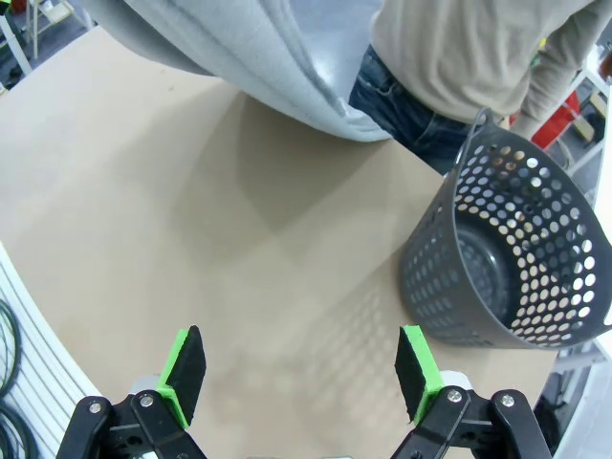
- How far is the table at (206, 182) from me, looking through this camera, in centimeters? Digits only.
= 49.1
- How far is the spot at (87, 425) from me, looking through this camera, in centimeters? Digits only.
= 7.3
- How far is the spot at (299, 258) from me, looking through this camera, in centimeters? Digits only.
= 46.4
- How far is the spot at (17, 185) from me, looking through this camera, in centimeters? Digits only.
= 45.0
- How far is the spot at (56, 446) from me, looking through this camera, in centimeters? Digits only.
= 41.8
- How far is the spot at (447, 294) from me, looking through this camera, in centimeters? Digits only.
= 31.9
